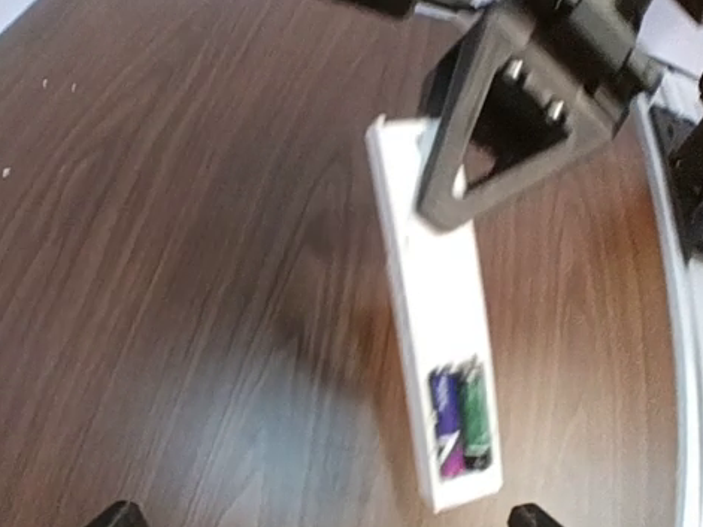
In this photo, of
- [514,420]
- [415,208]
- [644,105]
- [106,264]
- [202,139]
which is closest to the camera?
[415,208]

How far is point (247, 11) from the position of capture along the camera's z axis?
47.1 centimetres

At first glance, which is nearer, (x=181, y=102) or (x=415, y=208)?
(x=415, y=208)

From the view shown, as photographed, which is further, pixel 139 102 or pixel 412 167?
pixel 139 102

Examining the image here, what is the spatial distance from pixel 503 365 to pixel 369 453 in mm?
102

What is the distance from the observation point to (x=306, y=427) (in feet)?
0.882

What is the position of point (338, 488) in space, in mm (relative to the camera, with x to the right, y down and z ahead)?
(-6, 121, 253)

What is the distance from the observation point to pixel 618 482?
10.54 inches

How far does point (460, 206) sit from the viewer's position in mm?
173

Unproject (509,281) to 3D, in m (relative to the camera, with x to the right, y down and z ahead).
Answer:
(0.109, 0.012, 0.334)

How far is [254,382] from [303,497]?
0.234ft

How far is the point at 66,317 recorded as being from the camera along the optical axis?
283 millimetres

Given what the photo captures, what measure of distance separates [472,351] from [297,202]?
0.201 metres

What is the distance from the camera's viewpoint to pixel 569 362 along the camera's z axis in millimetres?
308

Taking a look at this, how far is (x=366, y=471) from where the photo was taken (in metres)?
0.260

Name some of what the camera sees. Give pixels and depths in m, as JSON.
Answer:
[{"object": "bar", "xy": [427, 275], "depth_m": 0.177}]

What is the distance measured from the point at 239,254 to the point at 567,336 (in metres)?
0.226

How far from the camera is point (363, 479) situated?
25.7 centimetres
